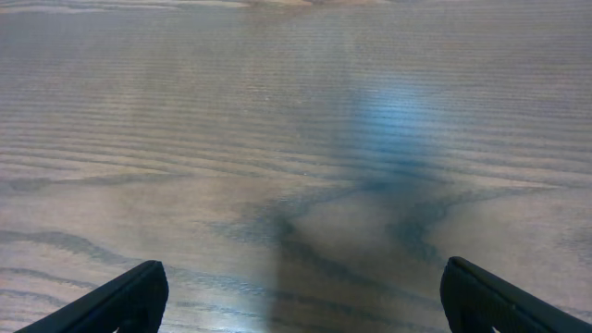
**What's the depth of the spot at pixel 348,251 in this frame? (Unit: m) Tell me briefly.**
0.191m.

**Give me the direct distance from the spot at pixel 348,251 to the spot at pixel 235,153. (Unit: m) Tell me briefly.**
They're about 0.109m apart.

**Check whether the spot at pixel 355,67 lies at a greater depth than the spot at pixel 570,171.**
Yes

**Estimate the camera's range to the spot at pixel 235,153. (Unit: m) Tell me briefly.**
It's about 0.228m away.

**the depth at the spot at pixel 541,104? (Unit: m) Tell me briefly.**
It's roughly 0.220m from the lens.

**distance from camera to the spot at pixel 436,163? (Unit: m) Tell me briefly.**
I'd estimate 0.209m.

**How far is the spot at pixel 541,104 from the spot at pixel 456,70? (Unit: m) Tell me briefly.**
My estimate is 0.065m.

